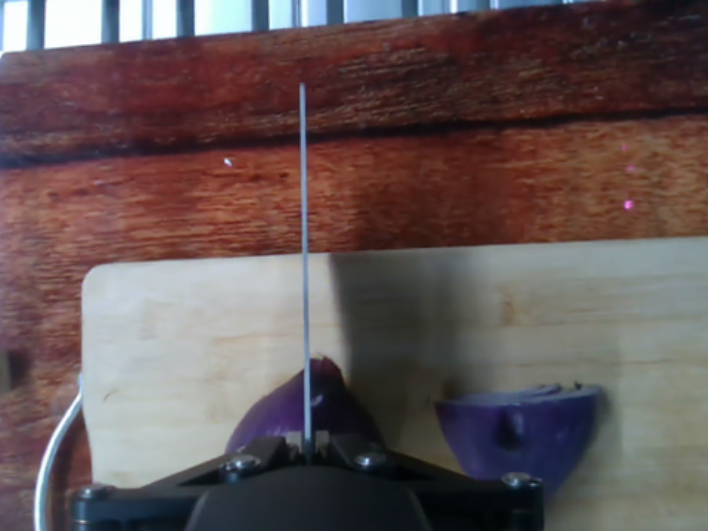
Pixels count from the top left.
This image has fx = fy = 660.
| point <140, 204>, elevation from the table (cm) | 0 |
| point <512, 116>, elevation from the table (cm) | 0 |
